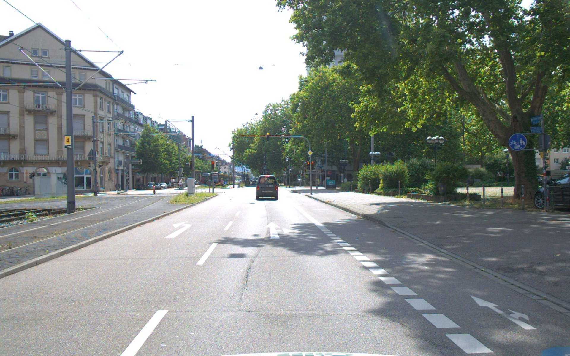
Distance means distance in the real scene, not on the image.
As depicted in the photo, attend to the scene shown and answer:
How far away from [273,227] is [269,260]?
246 inches

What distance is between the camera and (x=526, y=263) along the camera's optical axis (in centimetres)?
819

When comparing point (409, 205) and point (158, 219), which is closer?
point (158, 219)

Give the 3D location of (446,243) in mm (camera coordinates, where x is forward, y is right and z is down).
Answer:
(11216, 3656, 1532)

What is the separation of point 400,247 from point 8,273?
25.2ft

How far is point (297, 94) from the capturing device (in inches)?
2524

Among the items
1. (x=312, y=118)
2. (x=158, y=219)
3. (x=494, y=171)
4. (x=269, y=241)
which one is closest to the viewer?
(x=269, y=241)

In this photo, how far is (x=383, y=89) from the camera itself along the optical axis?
2407 centimetres

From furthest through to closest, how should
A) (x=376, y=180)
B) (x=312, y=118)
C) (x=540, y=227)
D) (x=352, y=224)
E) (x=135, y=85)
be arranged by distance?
1. (x=312, y=118)
2. (x=376, y=180)
3. (x=135, y=85)
4. (x=352, y=224)
5. (x=540, y=227)

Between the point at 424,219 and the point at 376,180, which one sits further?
the point at 376,180

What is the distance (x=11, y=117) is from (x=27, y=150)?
16.3ft

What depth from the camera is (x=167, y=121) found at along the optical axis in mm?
47697

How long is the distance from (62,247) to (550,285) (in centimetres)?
887

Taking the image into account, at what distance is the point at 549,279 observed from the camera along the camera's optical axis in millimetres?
7024

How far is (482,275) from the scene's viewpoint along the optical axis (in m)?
7.62

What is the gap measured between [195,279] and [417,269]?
369cm

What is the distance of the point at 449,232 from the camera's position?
42.6ft

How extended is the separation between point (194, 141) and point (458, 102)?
27263 mm

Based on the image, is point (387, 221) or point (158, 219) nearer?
point (387, 221)

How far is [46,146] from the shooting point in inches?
2830

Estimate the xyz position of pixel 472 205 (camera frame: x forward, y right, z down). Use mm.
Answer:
(21670, 8274, 1318)

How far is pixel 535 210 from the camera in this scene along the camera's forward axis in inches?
701

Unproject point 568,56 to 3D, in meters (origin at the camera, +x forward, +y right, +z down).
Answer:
(21.31, 12.38, -5.04)
